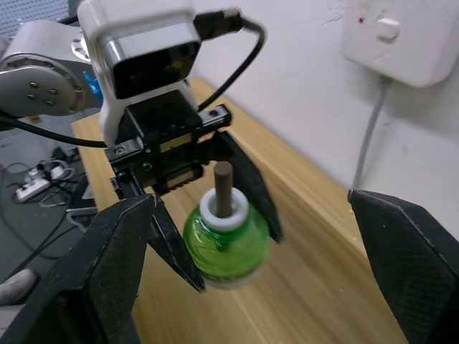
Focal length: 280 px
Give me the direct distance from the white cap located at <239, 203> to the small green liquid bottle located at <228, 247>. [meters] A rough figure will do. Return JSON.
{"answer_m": 0.02}

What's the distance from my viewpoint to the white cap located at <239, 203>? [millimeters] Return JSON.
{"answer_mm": 137}

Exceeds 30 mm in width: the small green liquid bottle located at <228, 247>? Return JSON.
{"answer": true}

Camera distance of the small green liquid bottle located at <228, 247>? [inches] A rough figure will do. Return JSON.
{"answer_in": 5}

